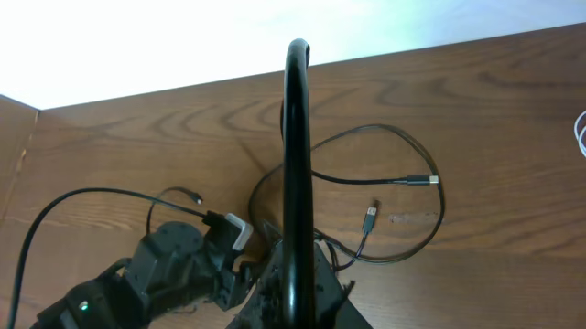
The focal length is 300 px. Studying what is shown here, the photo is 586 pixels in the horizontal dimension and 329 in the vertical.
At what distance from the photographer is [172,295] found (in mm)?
362

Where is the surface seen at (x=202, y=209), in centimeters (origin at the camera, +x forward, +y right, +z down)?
(61.7, -18.2, 9.7)

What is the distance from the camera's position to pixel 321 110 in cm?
58.0

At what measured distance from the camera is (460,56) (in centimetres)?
51.0

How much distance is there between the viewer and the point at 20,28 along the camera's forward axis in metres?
0.57

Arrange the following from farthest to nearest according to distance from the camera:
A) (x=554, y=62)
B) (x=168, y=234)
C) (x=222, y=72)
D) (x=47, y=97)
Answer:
(x=47, y=97) → (x=222, y=72) → (x=554, y=62) → (x=168, y=234)

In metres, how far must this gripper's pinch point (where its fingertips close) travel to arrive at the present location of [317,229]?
0.43

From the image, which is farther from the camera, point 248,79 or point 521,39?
point 248,79

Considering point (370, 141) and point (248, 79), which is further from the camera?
point (248, 79)

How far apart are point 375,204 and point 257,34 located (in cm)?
36.4

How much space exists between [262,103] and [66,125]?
2.131 ft

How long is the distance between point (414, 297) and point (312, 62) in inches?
18.03

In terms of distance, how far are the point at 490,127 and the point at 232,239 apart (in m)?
0.43

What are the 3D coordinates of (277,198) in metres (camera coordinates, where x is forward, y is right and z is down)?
(0.561, -0.023, 0.067)

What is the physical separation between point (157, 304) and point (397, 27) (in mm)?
539

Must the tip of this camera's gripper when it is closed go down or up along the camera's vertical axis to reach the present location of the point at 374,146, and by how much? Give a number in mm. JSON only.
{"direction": "up", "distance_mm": 64}

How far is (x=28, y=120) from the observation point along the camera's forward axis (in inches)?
36.35

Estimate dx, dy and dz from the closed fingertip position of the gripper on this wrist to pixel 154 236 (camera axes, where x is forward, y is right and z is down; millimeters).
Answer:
(248, -157, 50)

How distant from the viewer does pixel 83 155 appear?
805 mm

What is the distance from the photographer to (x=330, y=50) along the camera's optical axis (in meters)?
0.56

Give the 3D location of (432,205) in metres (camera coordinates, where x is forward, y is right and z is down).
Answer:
(0.464, 0.223, 0.066)

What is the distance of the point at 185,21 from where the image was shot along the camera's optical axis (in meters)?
0.52

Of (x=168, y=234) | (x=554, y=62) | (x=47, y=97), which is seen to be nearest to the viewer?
(x=168, y=234)

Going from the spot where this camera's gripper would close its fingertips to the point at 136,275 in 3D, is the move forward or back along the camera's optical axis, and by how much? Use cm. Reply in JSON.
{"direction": "forward", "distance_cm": 24.5}

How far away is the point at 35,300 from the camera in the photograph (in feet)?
2.36

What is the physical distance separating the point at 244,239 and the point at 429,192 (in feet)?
0.98

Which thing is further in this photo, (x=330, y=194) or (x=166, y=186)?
(x=166, y=186)
